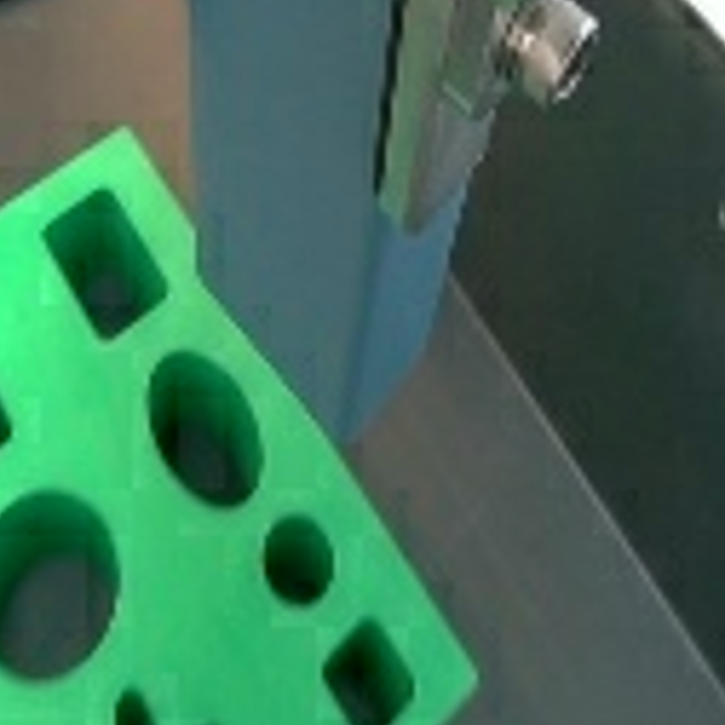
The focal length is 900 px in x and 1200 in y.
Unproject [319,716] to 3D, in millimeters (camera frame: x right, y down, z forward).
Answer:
(-16, 89, 318)

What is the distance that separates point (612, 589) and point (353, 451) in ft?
0.39

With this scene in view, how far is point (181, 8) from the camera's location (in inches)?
19.33

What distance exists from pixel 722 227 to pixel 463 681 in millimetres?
160

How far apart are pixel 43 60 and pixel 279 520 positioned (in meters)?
0.25

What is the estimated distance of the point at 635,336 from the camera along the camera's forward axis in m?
0.39

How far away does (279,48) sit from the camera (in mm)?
145

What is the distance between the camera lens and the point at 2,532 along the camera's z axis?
0.33 metres

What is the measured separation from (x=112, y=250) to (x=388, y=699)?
19.1 centimetres

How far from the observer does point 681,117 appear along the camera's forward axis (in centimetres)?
35.4

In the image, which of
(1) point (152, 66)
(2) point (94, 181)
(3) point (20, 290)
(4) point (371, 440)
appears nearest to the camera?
(3) point (20, 290)

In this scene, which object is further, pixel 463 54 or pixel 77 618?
pixel 77 618

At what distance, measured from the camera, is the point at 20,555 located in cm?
35.0

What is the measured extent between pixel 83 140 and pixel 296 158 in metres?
0.32

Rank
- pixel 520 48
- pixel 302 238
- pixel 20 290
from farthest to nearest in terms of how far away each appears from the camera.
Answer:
1. pixel 20 290
2. pixel 302 238
3. pixel 520 48

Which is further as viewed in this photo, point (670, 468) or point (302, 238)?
point (670, 468)

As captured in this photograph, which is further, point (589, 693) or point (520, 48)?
point (589, 693)

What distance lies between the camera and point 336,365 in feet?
0.62

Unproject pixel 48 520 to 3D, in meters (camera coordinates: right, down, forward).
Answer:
(-0.121, 0.046, 0.344)

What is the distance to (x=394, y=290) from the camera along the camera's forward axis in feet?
0.58

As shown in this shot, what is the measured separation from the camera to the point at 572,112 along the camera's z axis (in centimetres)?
38.6

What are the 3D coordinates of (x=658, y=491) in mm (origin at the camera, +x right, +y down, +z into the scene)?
(124, 39, 404)

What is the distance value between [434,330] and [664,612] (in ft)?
0.44
